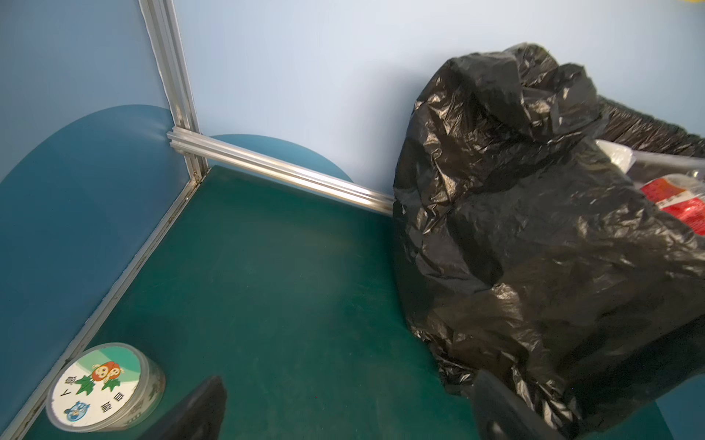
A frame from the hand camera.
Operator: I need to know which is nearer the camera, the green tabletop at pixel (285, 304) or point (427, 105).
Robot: point (427, 105)
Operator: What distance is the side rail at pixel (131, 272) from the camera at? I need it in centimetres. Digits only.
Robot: 42.2
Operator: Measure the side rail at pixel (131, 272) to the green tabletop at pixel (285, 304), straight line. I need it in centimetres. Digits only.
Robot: 26.7
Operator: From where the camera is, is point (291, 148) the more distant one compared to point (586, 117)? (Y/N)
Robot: Y
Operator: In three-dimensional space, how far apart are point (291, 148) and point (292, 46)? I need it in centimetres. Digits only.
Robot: 18.6
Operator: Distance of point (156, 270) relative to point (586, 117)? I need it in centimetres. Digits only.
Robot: 62.3
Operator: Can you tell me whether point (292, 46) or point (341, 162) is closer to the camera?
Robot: point (292, 46)
